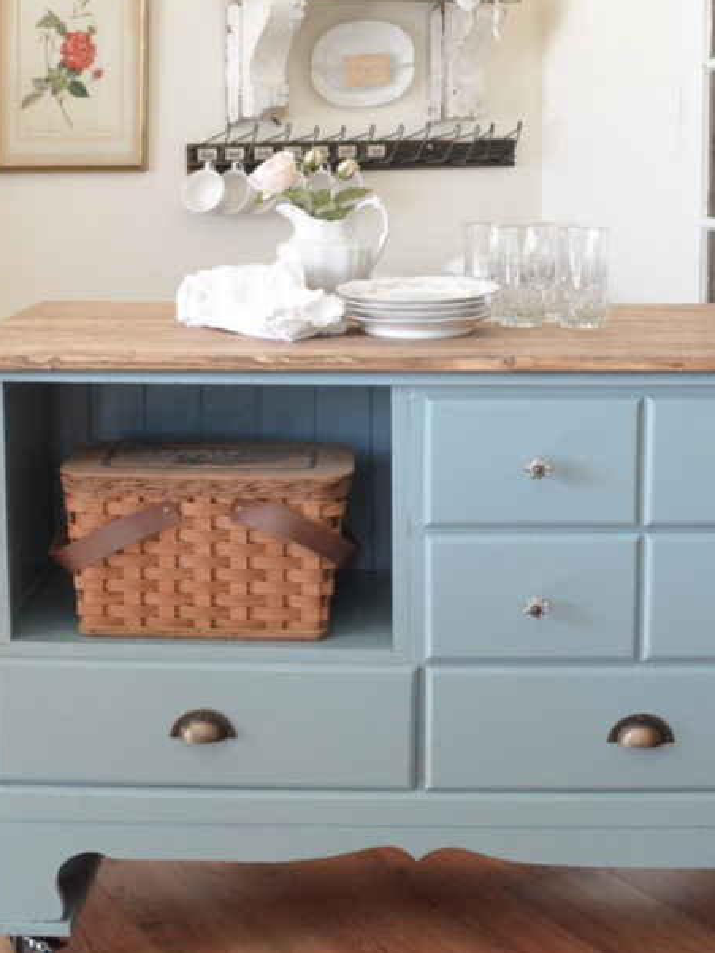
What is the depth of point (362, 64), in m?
4.148
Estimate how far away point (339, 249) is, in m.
2.582
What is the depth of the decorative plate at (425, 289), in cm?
250.5
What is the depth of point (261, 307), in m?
2.469
